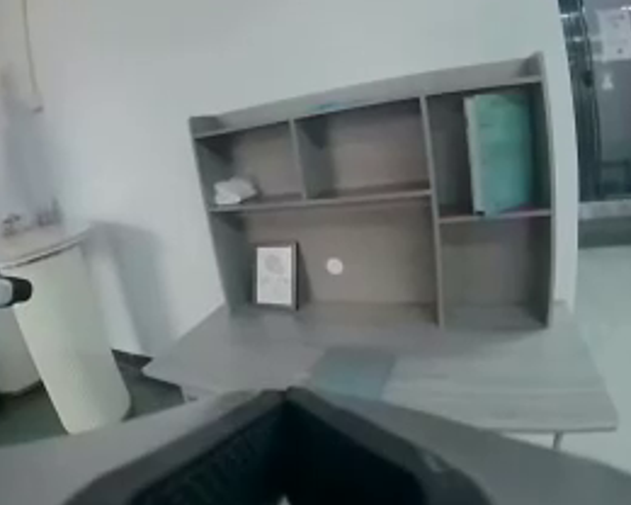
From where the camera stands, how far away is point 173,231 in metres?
1.259

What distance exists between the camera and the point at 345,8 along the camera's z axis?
0.803m

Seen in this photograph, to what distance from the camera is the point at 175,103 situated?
1070 millimetres

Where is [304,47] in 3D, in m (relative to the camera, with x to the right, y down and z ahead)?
(-0.024, -0.542, 0.875)

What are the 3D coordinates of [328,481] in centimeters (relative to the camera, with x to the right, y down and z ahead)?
(0.4, 6.1, 9.0)

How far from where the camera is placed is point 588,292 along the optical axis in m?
2.140

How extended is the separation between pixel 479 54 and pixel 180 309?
131.0 cm

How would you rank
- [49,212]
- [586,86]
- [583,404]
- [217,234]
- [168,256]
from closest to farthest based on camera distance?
[583,404] → [217,234] → [168,256] → [49,212] → [586,86]

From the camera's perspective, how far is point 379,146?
0.916m

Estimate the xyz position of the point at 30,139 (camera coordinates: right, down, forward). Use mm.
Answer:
(-1382, -522, 1419)

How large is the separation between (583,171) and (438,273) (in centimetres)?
305.1

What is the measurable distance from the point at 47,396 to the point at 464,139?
201.2 centimetres

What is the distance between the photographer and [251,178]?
42.37 inches

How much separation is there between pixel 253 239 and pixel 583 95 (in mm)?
3247

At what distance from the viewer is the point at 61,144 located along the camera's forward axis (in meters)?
1.339

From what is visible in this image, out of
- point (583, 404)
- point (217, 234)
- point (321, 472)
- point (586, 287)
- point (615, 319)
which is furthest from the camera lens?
point (586, 287)

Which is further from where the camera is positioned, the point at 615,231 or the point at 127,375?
the point at 615,231

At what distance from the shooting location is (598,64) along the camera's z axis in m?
2.511

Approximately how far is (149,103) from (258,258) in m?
0.655

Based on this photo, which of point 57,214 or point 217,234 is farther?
point 57,214

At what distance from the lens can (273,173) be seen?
1.047 meters

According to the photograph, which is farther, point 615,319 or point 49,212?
point 615,319

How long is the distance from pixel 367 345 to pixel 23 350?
167.3 centimetres
